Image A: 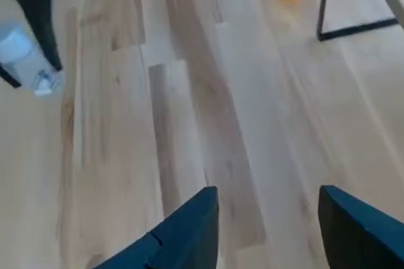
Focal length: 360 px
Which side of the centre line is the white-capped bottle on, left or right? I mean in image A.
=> Left
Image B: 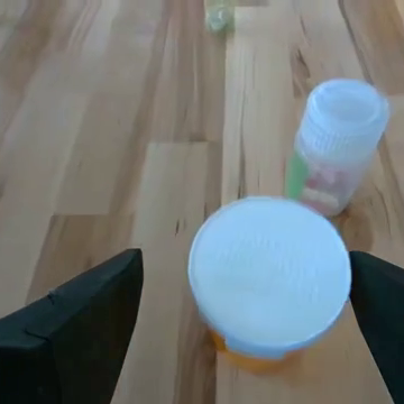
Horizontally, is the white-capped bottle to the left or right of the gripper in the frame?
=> Right
